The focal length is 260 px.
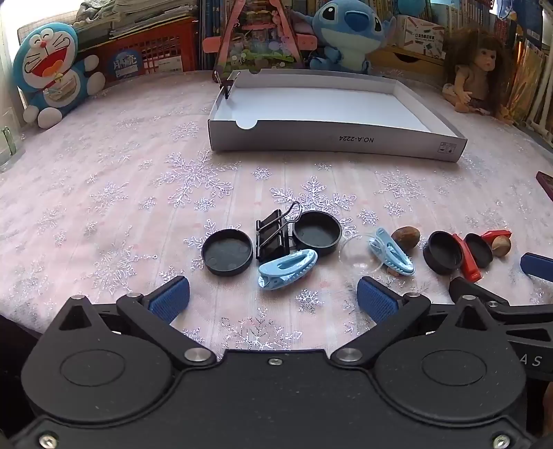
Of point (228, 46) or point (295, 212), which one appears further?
point (228, 46)

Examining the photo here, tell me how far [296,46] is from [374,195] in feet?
1.200

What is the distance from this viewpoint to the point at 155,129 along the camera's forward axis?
299mm

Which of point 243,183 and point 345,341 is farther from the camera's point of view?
point 243,183

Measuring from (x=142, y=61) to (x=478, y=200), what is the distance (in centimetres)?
70.1

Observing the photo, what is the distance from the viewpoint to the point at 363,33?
14.85 inches

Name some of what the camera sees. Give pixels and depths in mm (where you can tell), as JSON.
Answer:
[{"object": "clear dome", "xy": [361, 252]}, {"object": "black binder clip", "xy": [273, 235], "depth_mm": 168}, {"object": "white box", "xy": [332, 140], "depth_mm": 248}, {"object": "black lid", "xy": [227, 252], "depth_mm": 168}, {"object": "nut", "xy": [407, 236], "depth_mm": 166}]

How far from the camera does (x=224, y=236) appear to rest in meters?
0.175

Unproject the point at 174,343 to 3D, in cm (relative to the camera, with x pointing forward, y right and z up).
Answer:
(6.4, -2.9, -3.6)

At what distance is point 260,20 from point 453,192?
1.451ft

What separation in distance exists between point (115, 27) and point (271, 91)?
17.14 inches

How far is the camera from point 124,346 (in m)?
0.056

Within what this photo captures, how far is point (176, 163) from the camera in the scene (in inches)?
9.56

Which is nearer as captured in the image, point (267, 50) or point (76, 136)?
point (76, 136)

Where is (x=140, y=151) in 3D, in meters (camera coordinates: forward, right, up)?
(0.263, -0.155, 0.077)

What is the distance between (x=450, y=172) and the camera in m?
0.249

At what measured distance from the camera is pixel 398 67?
0.503 metres

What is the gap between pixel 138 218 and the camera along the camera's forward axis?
190 millimetres
